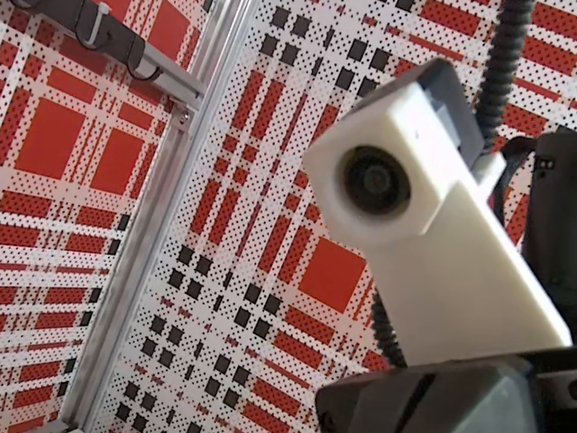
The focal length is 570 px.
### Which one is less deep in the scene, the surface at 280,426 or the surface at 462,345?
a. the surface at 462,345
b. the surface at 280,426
a.

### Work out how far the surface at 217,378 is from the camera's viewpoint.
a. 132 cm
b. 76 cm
b.

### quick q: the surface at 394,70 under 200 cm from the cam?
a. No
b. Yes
b.

